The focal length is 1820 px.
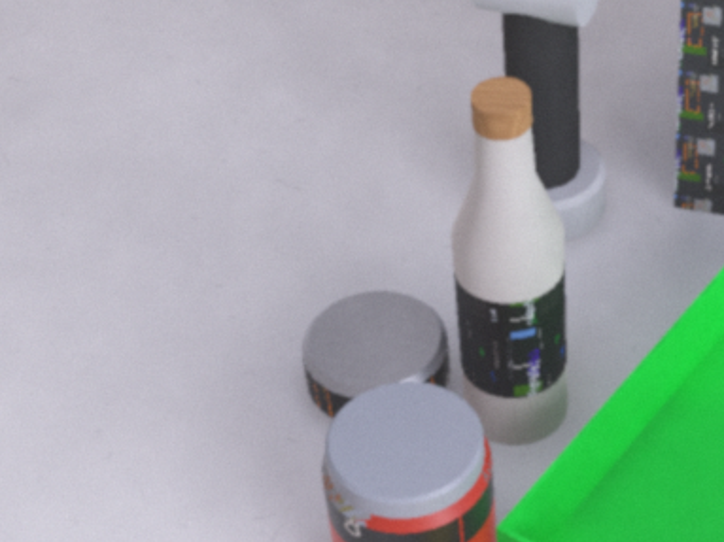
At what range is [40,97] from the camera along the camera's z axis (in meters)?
1.309

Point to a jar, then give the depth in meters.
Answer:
(411, 507), 0.881 meters

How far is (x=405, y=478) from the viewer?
2.913 feet

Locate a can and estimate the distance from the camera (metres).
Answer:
[373,348], 1.054 metres

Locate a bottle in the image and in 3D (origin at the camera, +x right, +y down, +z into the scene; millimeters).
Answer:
(509, 276), at (76, 3, 944)

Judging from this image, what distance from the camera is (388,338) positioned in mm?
1058

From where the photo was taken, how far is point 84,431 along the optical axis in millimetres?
1076

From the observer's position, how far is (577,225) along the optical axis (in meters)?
1.143
